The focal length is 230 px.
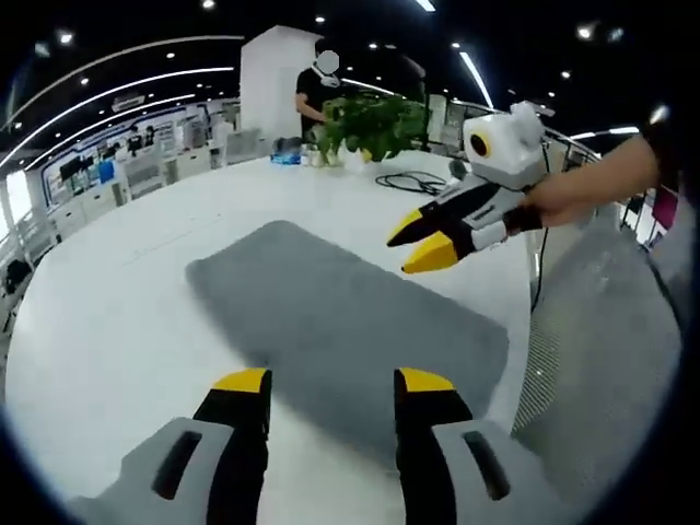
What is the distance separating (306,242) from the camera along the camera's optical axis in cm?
35.6

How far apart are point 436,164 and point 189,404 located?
1.34 metres

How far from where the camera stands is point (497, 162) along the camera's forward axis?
0.528 feet

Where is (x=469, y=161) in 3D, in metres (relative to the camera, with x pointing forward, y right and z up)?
(0.208, 0.139, 0.115)

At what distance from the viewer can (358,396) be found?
165mm

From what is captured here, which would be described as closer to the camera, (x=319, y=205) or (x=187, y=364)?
(x=187, y=364)

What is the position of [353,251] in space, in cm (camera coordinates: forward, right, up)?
(34.2, 1.6, 2.3)

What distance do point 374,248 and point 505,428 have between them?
29.6cm

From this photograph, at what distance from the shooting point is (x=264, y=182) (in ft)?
2.16

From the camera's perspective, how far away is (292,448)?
0.412 feet

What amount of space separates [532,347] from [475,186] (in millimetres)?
200

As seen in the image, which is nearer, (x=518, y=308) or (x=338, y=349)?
(x=338, y=349)

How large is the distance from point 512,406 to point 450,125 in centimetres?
672.9

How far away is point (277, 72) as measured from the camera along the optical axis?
7.627 ft

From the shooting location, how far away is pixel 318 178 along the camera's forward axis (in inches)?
26.89

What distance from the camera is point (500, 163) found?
157mm

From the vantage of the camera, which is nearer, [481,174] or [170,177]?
[481,174]
